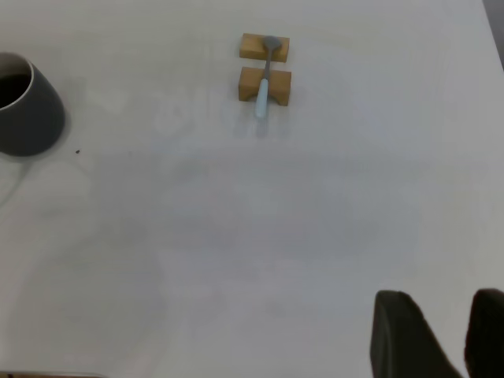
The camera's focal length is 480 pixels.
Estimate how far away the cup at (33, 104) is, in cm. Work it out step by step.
True size ≈ 10.4 cm
Edge pixels: (33, 64), (33, 155)
Apparent size = 155 - 64 = 91 px
Distance from the camera = focal length * true size / apparent size = 480 * 10.4 / 91 = 54.9 cm
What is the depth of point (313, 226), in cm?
51.0
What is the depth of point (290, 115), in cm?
58.1
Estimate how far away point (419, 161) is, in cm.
55.1
